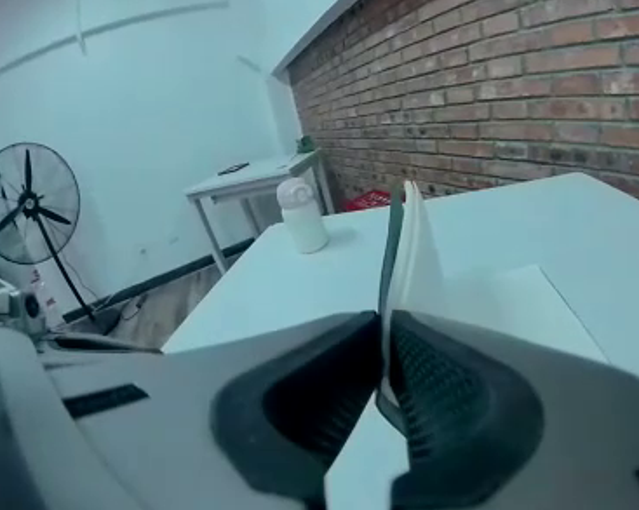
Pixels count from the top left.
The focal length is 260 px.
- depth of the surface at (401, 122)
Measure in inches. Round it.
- Along the camera's viewing axis, the surface at (401, 122) is 36 in out.
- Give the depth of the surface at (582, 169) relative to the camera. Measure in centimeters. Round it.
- From the viewpoint of this photo, the surface at (582, 169) is 39 cm away.
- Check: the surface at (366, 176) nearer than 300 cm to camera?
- yes
